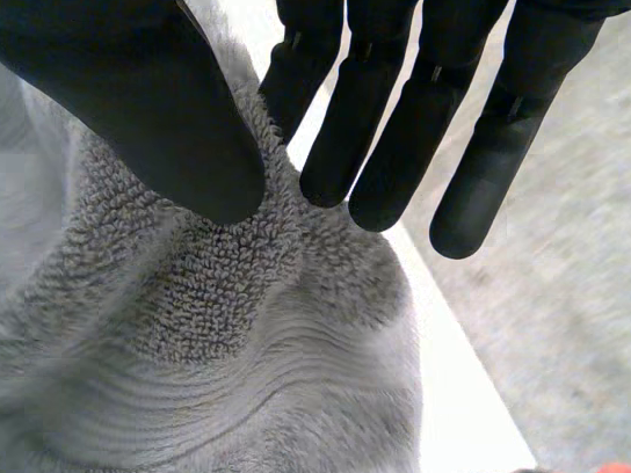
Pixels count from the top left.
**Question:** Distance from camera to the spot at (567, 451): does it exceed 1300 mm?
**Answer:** no

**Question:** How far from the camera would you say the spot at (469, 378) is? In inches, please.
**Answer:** 25.7 in

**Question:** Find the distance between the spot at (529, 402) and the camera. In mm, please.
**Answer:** 661 mm

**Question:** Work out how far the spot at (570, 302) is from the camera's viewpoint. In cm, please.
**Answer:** 62.3 cm

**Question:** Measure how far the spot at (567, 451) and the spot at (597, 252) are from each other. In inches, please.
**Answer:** 11.2 in

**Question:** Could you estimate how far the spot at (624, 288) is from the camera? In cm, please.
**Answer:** 58.3 cm

